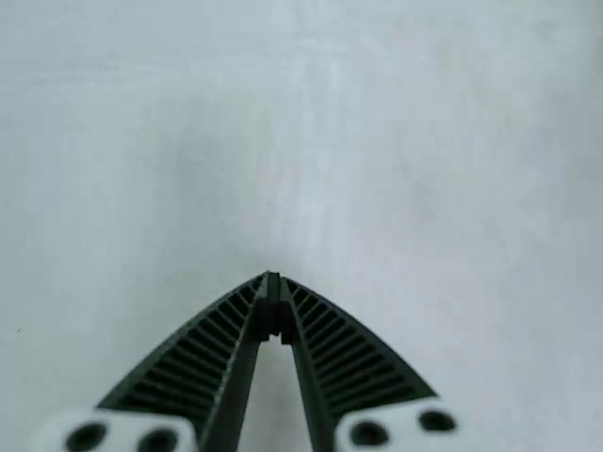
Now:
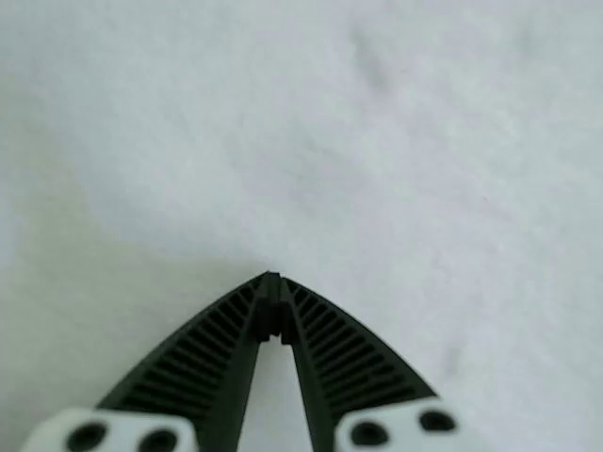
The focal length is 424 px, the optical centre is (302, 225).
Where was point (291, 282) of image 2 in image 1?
on the gripper
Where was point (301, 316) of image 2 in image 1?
on the gripper
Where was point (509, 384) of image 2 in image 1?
out of view
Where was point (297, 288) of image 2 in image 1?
on the gripper
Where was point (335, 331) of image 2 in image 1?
on the gripper
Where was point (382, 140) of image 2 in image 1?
out of view
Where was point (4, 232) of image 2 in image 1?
hidden
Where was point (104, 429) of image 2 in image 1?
on the gripper
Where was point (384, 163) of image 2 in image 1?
out of view
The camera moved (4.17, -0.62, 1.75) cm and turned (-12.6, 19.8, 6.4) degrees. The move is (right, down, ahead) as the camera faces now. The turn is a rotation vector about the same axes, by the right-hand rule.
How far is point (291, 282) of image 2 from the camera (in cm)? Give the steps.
Match in image 1: it moves with the camera, so can't triangulate
Estimated depth ≈ 11.9 cm
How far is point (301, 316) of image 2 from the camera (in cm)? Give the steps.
Match in image 1: it moves with the camera, so can't triangulate
Estimated depth ≈ 10.8 cm
